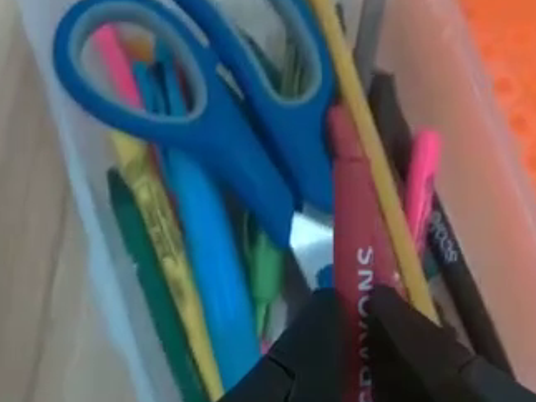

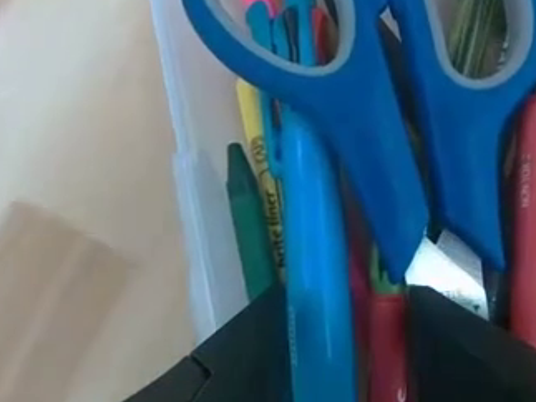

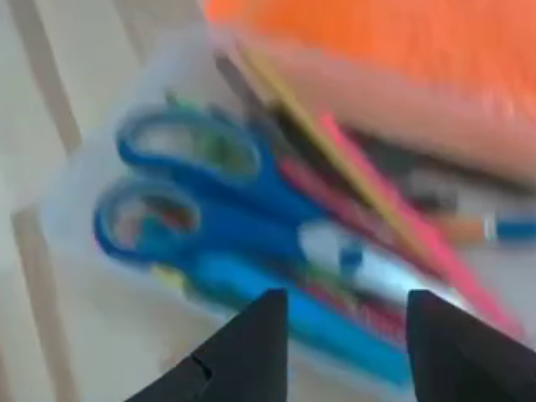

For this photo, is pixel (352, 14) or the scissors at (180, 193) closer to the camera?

The scissors at (180, 193) is nearer.

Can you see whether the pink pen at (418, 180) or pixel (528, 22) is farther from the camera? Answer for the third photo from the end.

Pixel (528, 22) is the farther one.

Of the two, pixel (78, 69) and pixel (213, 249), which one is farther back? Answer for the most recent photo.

It's pixel (78, 69).

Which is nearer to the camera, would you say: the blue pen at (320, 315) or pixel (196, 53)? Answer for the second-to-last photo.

That would be the blue pen at (320, 315).

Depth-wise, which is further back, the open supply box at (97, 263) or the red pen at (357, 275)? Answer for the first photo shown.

The open supply box, I'd say.

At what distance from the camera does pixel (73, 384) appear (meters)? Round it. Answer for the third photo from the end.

Around 0.17 meters.

